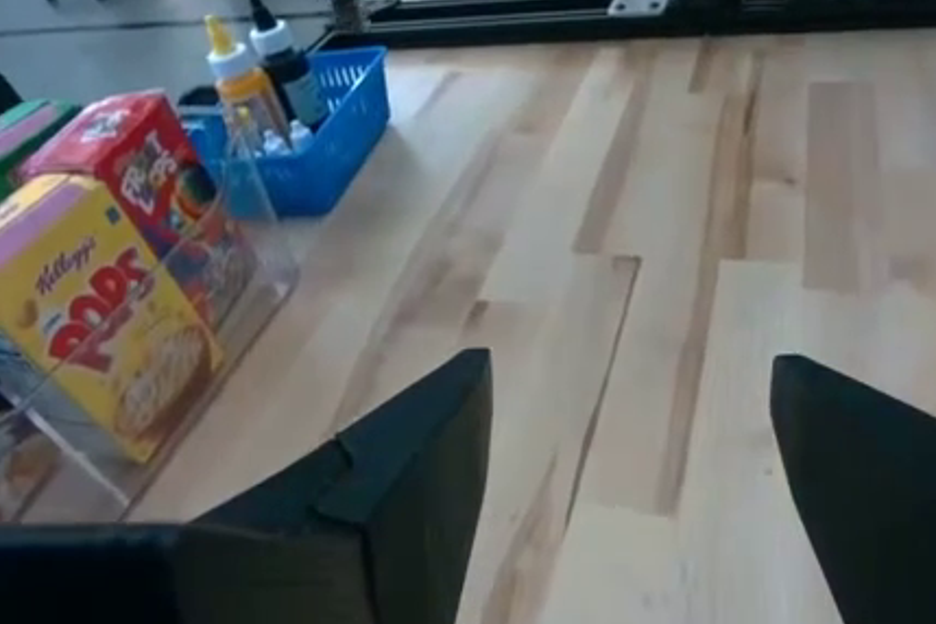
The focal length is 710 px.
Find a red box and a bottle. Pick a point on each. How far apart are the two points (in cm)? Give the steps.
Red box: at (123, 145), depth ≈ 35.1 cm
Bottle: at (245, 88), depth ≈ 48.8 cm
Difference in the image plane ≈ 6.1 cm
Depth difference = 48.8 - 35.1 = 13.7 cm
Straight-line distance = sqrt(difference in the image plane^2 + depth difference^2) = sqrt(6.1^2 + 13.7^2) = 15.0 cm
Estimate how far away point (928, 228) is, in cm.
38.1
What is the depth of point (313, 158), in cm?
47.4
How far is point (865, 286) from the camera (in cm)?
35.8
